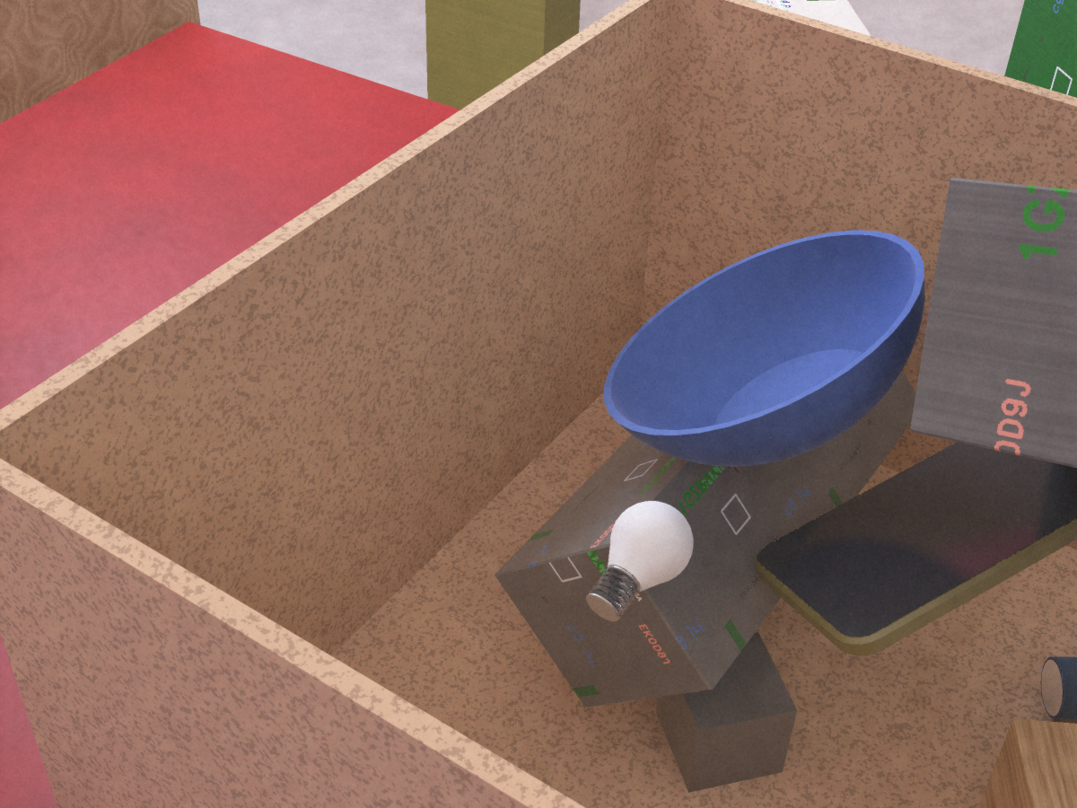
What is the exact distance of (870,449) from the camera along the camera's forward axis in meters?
0.612

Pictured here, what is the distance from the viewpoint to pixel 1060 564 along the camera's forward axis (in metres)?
0.673

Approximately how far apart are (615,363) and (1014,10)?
7.749 ft

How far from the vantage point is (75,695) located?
43.5 cm

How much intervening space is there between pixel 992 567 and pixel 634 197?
0.282 metres

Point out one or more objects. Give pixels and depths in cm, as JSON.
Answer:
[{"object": "bulb", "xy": [641, 556], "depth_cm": 48.1}, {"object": "cube", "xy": [731, 723], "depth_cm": 54.6}]

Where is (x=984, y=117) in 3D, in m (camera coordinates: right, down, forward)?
(0.186, -0.119, 0.590)

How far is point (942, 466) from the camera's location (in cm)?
55.3

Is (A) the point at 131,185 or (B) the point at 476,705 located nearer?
(B) the point at 476,705

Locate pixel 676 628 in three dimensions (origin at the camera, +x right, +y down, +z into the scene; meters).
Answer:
(0.050, 0.081, 0.512)

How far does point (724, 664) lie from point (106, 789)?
22.1cm

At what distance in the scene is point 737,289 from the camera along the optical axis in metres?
0.582

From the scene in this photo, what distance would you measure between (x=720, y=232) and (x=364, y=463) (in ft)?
0.758

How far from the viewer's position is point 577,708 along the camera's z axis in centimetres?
60.0

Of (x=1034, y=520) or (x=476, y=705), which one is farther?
(x=476, y=705)

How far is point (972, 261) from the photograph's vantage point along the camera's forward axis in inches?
17.11

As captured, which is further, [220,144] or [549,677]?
[220,144]

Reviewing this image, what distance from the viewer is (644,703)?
0.603 meters
